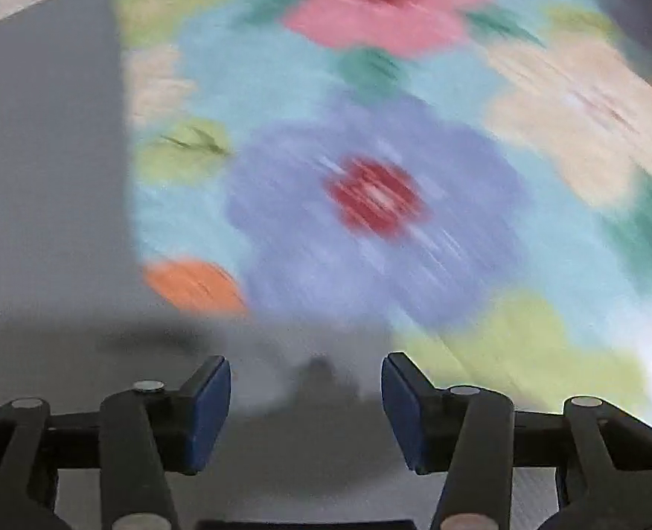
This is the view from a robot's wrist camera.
Determine whether the point at 445,342 is located at a distance greater than 14 centimeters from the camera.
Answer: Yes
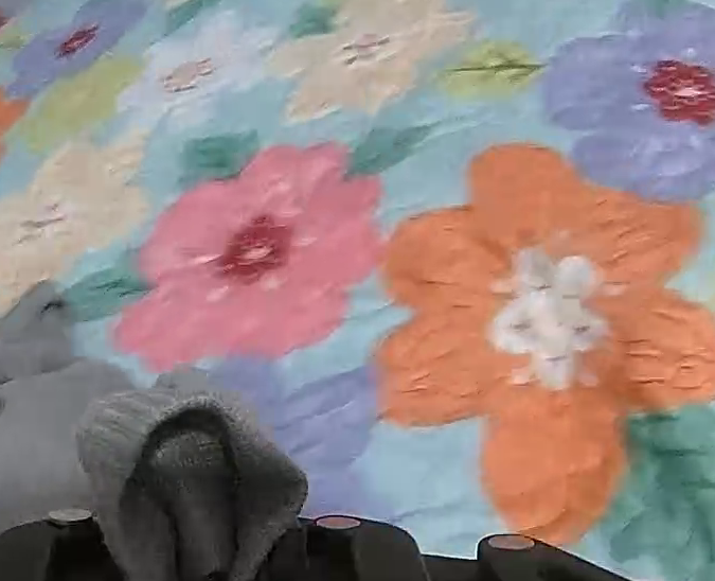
Determine whether the point at 621,153 is located at a distance greater than 60 centimeters from the camera.
Answer: No
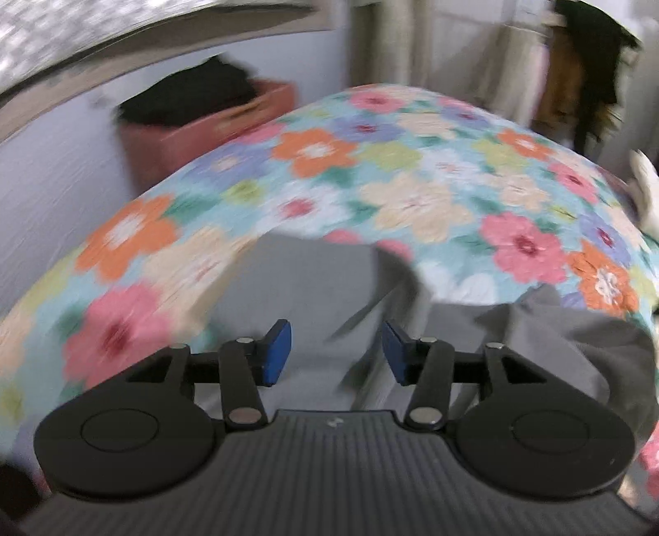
Determine whether the point at 233,164 is located at a distance greater than 94 centimeters from the camera.
Answer: No
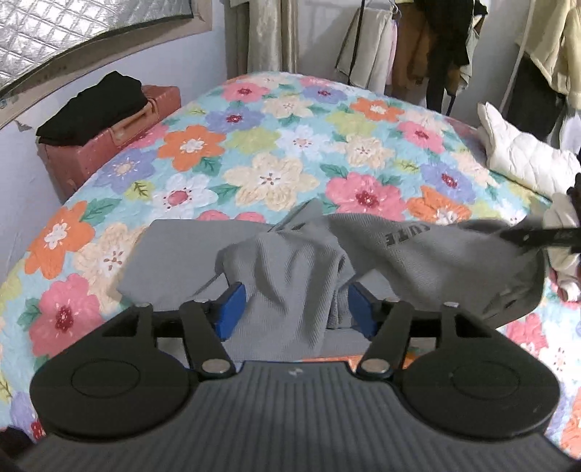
Determine whether the point at 305,52 is located at a distance greater than 60 centimeters from the camera.
Answer: Yes
